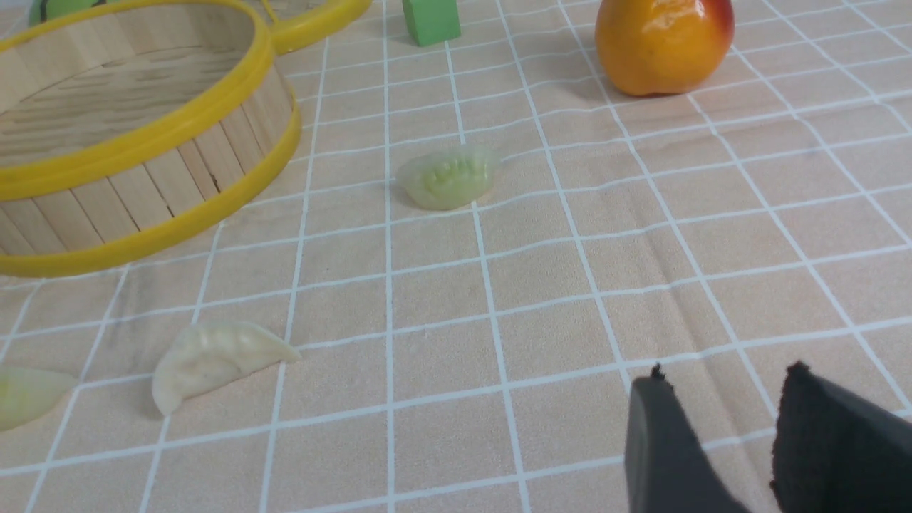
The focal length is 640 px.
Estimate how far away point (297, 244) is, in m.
0.354
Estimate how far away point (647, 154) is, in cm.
36.7
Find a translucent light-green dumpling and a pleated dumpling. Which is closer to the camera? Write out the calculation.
Translucent light-green dumpling: at (444, 179), depth ≈ 35.3 cm
Pleated dumpling: at (223, 350), depth ≈ 27.9 cm
Depths: 27.9 < 35.3
Closer to the camera: pleated dumpling
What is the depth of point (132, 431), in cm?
27.9
